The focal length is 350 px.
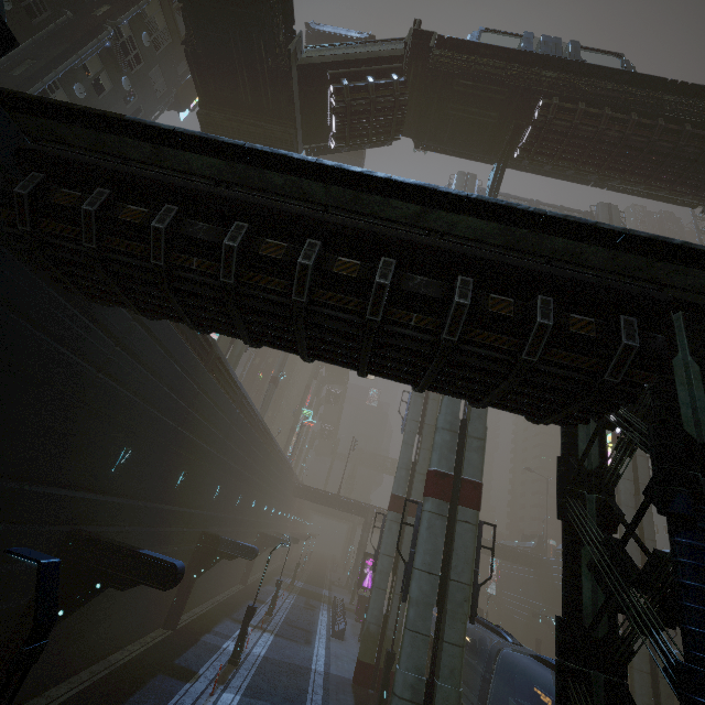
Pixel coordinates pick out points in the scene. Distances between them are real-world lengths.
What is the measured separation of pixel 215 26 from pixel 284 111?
14.7ft

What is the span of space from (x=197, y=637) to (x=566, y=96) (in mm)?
34968

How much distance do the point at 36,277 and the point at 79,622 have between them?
497 inches

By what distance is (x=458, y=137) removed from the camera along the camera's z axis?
2119cm

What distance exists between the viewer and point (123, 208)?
21.0 feet

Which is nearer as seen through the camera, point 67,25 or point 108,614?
point 108,614

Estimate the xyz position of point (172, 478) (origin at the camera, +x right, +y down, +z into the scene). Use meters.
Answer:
(-8.44, 5.91, 16.52)

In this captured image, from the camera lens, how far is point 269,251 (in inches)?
241

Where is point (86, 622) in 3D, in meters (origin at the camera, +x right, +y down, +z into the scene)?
(-9.79, 9.95, 12.97)

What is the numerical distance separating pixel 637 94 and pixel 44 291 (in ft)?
85.0

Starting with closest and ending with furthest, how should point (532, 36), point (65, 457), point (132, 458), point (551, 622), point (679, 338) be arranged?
point (679, 338) → point (65, 457) → point (132, 458) → point (532, 36) → point (551, 622)

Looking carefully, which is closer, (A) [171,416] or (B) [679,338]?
(B) [679,338]

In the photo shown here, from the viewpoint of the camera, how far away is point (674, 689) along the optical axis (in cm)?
431

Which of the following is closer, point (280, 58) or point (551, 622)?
point (280, 58)

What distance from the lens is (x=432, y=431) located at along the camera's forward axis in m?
25.9

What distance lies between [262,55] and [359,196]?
56.0 feet

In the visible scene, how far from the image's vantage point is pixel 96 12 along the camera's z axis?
1809 centimetres

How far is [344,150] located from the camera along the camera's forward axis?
20703mm

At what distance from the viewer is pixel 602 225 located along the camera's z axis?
542cm

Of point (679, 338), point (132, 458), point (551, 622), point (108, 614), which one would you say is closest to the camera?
point (679, 338)

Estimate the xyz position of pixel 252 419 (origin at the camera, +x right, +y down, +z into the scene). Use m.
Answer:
(-7.93, 5.30, 28.03)

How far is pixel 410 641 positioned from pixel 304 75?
2517 centimetres

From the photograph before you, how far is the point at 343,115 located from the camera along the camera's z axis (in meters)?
18.7
